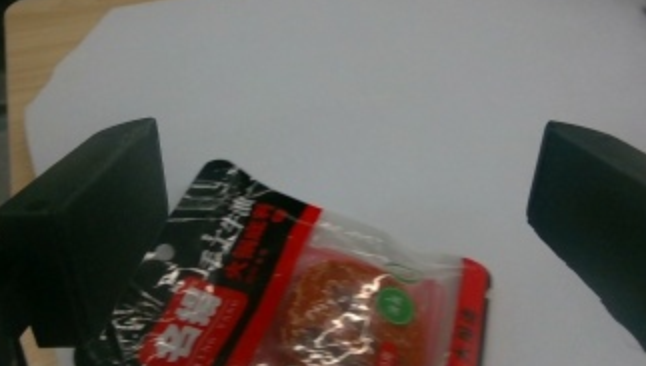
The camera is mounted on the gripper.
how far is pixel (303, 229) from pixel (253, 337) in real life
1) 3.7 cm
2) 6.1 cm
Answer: 2) 6.1 cm
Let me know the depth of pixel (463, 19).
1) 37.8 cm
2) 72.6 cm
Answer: 1) 37.8 cm
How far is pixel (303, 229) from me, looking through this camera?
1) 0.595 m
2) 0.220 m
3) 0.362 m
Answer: 2) 0.220 m
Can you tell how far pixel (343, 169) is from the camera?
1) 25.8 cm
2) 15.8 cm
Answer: 1) 25.8 cm
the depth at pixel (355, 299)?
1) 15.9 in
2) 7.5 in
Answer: 2) 7.5 in
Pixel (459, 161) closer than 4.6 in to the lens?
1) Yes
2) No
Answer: 2) No
